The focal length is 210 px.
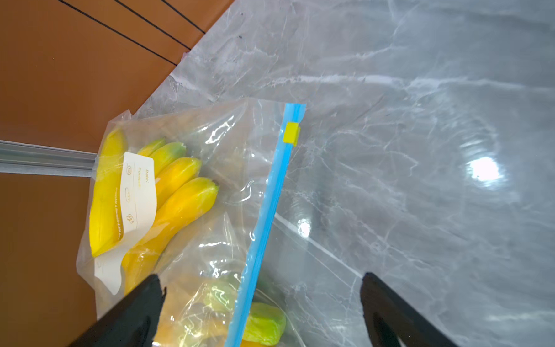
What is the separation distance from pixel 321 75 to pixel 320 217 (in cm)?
11.4

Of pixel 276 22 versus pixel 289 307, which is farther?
pixel 276 22

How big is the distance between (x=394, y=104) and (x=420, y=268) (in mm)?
103

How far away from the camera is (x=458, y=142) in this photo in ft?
0.447

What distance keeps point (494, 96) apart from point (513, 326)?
0.379 ft

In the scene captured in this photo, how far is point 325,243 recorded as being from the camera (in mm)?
173

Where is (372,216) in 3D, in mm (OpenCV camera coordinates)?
(67, 28, 157)

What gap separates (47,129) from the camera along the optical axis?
351 millimetres

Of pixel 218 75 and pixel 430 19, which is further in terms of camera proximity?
pixel 218 75

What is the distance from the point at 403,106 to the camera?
0.152 meters

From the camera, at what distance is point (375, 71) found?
0.162 meters

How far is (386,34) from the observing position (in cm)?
16.0

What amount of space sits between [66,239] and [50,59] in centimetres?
32.5

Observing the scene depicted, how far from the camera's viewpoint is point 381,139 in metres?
0.157

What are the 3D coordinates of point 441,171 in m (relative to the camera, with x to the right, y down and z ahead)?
(0.101, -0.002, 0.139)

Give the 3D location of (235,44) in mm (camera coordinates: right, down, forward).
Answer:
(-51, -144, 242)

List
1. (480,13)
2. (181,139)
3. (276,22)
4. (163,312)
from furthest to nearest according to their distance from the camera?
(181,139) → (276,22) → (163,312) → (480,13)

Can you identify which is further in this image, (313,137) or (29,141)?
(29,141)

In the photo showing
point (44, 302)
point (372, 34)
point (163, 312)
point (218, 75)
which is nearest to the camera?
point (372, 34)

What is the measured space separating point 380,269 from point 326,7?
205 millimetres

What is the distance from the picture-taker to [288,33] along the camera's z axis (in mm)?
205

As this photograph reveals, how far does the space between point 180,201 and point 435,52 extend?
236 mm

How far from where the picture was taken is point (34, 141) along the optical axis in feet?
1.197
